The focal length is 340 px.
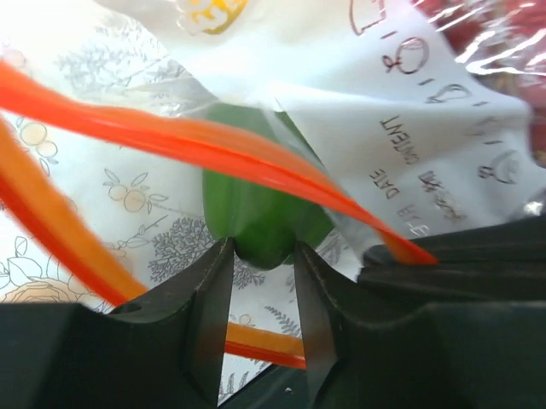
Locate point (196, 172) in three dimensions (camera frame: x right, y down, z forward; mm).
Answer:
(-42, -21, 201)

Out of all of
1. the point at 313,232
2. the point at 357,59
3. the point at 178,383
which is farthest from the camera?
the point at 313,232

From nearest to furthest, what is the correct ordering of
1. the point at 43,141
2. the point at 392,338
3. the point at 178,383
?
1. the point at 392,338
2. the point at 178,383
3. the point at 43,141

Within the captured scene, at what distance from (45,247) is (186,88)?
0.117 metres

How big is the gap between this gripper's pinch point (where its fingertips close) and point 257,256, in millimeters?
5

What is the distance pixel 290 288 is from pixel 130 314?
0.545 feet

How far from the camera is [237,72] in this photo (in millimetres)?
87

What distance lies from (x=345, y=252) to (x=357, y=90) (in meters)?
0.156

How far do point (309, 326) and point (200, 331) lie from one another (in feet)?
0.130

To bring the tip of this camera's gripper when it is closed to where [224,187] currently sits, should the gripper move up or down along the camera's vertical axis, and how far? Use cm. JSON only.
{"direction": "up", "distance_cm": 2.7}

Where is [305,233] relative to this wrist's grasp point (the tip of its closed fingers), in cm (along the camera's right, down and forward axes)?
(1.9, -0.7, -0.1)

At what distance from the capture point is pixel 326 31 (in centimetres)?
8.4

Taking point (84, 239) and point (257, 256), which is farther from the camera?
point (84, 239)

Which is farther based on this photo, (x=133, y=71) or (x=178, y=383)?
(x=133, y=71)

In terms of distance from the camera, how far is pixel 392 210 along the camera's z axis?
105 millimetres

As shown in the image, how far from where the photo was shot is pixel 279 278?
22.2cm

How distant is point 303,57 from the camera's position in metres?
0.086

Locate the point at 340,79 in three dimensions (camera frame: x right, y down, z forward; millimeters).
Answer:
(20, -34, 87)

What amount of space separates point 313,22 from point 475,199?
70mm

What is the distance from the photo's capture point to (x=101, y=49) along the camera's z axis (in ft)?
0.591

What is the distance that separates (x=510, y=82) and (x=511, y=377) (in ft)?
0.291

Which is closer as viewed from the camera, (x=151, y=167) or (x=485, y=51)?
(x=485, y=51)

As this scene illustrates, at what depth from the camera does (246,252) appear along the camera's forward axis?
153mm

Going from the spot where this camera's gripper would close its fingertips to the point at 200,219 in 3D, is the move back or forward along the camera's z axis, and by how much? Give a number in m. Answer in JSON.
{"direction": "forward", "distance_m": 0.054}

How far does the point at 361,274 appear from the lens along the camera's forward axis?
95 millimetres

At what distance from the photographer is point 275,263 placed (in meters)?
0.155

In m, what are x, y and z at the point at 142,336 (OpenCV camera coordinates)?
(-0.017, 0.018, 0.046)
